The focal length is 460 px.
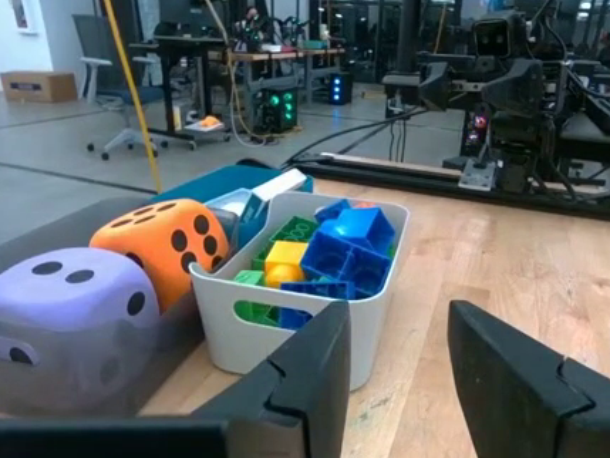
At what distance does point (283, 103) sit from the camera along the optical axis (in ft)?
16.341

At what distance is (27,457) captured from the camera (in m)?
0.038

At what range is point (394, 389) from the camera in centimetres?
32.4

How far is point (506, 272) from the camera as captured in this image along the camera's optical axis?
1.601ft

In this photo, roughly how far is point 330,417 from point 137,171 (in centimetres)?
392.8

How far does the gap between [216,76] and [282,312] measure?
4.796 metres

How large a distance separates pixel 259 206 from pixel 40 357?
0.784 feet

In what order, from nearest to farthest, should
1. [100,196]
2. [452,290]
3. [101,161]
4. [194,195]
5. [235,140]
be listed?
[452,290]
[194,195]
[100,196]
[101,161]
[235,140]

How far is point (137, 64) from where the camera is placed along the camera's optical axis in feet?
13.971

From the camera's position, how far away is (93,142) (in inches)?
177.73

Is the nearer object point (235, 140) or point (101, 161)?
point (101, 161)

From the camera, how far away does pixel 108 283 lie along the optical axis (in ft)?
0.991

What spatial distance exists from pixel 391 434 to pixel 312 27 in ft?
16.798

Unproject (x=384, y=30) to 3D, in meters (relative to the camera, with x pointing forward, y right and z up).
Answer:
(4.875, 0.860, 2.123)

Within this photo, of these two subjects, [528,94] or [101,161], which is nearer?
[528,94]

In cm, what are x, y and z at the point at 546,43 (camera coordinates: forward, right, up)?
(56.0, 31.0, 23.9)

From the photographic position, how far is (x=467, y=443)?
27.7cm

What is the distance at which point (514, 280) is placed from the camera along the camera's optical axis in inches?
18.54

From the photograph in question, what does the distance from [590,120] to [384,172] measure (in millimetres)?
589

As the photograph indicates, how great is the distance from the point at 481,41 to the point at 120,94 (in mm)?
4077

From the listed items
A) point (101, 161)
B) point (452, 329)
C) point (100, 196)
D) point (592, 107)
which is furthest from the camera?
point (101, 161)

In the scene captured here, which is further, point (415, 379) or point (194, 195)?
point (194, 195)

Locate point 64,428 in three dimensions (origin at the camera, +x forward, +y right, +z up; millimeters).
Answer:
(37, -18, -15)
